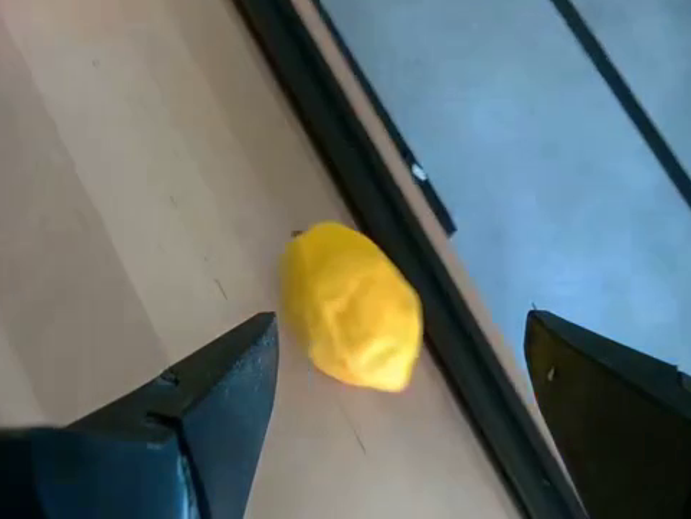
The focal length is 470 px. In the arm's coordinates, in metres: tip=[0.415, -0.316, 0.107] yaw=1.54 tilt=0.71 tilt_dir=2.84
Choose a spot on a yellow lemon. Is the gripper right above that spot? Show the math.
Yellow lemon: pixel (351, 304)
Where the gripper would land: (344, 363)
Gap right in the picture ≈ 0.000 m
Gap up in the picture ≈ 0.019 m
Picture right, in the arm's axes = (cos(yaw), sin(yaw)) = (cos(1.54), sin(1.54)) = (0.031, 1.000)
Picture up, in the arm's axes = (-sin(yaw), cos(yaw)) = (-1.000, 0.031)
Move = gap right × picture right + gap up × picture up = 0.000 × (0.031, 1.000) + 0.019 × (-1.000, 0.031) = (-0.019, 0.001) m
New position = tip + move = (0.415, -0.316) + (-0.019, 0.001) = (0.396, -0.315) m
Distance to move = √((-0.019)² + 0.001²) = 0.019 m
Lined up (within 0.02 m)? 0.019 < 0.02, so yes
